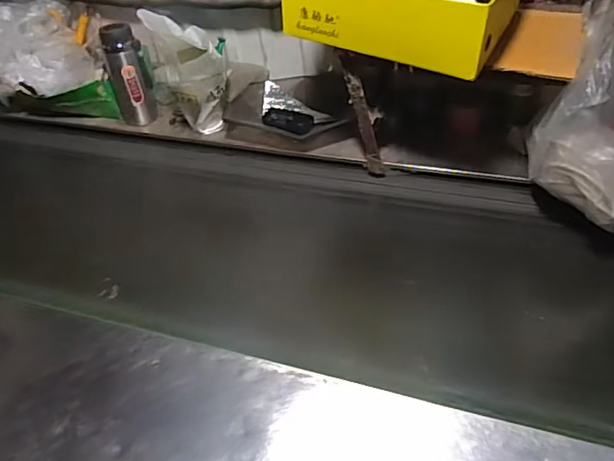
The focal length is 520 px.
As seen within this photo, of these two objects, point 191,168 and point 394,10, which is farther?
point 191,168

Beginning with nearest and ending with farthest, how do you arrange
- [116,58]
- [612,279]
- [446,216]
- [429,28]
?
1. [429,28]
2. [612,279]
3. [446,216]
4. [116,58]

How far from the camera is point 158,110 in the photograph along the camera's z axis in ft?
4.057

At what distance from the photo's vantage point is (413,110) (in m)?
1.036

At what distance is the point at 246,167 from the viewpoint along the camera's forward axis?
1.181m

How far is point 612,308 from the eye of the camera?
0.833 metres

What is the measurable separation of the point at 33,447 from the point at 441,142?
83.9 centimetres

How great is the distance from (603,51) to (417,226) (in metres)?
0.420

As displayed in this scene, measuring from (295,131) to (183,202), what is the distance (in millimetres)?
284

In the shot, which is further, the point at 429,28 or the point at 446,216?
the point at 446,216

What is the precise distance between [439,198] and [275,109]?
1.384ft

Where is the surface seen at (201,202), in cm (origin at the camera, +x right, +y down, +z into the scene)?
(-22.3, -6.5, 110.0)

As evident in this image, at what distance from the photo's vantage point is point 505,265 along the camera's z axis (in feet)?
3.014

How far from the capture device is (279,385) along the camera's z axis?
680 millimetres

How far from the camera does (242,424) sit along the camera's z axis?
0.651 meters

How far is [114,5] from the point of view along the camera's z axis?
3.958 feet

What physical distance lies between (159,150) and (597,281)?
3.145 ft

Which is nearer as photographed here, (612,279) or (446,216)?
(612,279)

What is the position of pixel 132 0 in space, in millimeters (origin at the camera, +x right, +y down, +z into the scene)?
(-420, -556, 1180)

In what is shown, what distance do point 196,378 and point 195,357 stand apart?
29mm

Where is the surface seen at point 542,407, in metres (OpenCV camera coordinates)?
(0.310, 0.227, 0.720)

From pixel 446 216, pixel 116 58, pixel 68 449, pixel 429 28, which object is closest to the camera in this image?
pixel 68 449

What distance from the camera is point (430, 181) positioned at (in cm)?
100.1
